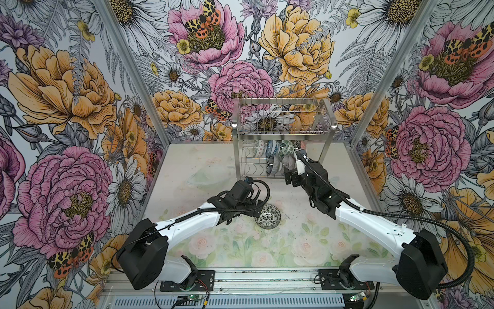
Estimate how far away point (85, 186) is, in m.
0.653
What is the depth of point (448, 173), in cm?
67.9
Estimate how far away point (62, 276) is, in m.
0.579
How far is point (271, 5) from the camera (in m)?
0.743
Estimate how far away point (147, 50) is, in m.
0.849
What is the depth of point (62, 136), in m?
0.577
